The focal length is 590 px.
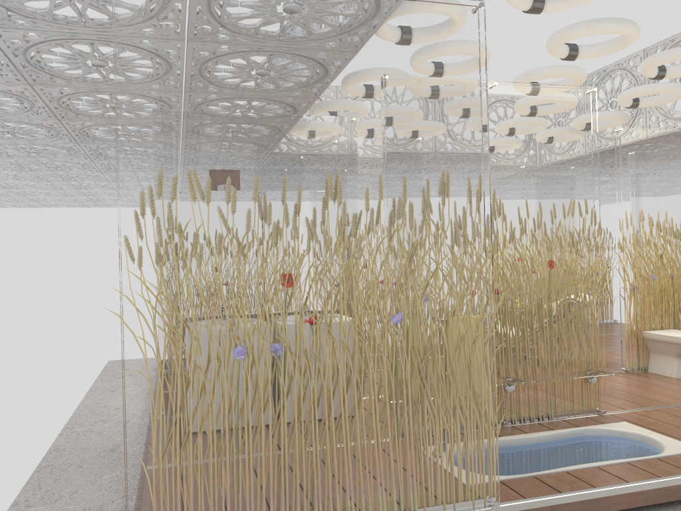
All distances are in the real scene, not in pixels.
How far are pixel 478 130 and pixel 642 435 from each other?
265 centimetres

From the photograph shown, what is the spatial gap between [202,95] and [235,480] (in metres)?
1.74

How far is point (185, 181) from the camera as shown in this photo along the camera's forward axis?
8.58 feet

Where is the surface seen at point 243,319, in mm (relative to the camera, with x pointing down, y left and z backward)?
(291, 439, -2678)

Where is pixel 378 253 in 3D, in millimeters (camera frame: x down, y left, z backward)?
(-8, -185, -2855)

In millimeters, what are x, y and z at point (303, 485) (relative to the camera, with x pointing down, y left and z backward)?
(1069, 172, -2743)

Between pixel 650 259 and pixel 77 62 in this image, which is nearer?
pixel 77 62

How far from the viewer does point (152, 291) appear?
257 cm

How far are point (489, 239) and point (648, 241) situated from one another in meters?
4.18

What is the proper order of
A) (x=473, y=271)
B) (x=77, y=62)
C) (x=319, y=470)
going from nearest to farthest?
(x=319, y=470)
(x=473, y=271)
(x=77, y=62)

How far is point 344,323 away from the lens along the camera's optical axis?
9.20 feet

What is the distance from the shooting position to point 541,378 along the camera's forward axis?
4.28 metres

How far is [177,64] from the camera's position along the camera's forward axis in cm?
261

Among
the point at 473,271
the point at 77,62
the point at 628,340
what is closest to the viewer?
the point at 473,271

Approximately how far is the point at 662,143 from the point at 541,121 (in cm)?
269

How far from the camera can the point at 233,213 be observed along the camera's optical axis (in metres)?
2.67

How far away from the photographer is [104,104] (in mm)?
5466

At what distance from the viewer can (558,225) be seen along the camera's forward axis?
15.0ft

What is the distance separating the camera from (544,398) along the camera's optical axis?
178 inches

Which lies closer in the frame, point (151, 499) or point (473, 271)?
point (151, 499)

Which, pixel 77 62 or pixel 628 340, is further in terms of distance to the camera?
pixel 628 340

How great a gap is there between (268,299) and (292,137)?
30.0 inches

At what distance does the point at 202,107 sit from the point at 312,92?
1.69 feet
